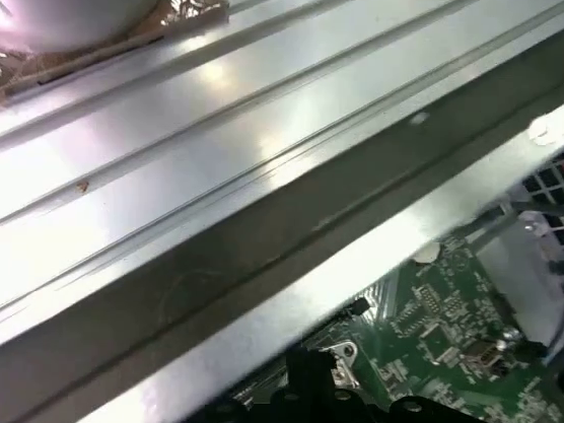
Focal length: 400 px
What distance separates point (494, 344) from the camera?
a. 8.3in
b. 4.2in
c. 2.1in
a. 8.3in
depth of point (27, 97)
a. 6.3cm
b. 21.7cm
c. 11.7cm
b. 21.7cm
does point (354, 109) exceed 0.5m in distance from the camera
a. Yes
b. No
b. No
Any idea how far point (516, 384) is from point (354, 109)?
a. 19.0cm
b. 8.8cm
a. 19.0cm
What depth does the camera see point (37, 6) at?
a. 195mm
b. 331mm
a. 195mm
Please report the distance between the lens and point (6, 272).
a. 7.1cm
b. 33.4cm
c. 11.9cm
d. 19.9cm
d. 19.9cm
